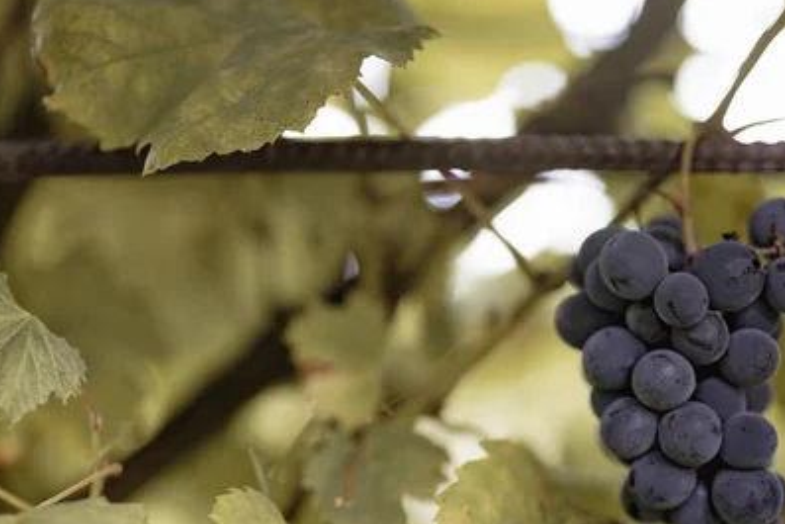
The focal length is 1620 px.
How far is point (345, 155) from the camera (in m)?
0.412
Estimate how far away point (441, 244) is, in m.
0.587
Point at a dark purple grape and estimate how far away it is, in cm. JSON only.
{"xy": [730, 275], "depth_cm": 39.9}
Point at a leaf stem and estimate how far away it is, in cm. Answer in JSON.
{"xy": [457, 186], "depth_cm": 47.0}
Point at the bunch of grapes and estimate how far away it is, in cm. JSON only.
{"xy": [698, 372], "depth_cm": 41.9}
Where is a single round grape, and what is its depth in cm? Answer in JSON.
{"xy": [631, 263], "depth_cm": 39.6}
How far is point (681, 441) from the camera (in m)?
0.401
